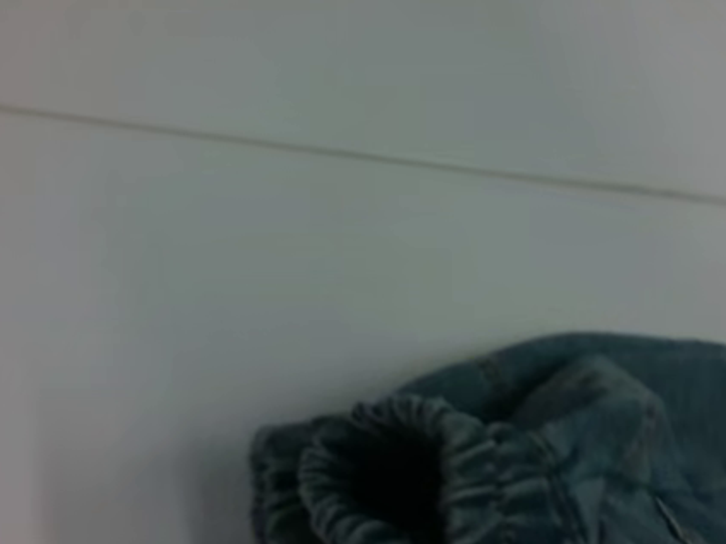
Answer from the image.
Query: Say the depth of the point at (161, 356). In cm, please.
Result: 30.0 cm.
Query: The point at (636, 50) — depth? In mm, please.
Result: 581 mm.
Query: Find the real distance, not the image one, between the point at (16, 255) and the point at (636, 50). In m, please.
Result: 0.390 m.
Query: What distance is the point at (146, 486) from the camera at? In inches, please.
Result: 10.6 in.
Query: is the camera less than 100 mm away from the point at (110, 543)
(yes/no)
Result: No.
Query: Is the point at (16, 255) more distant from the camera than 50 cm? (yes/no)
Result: No.
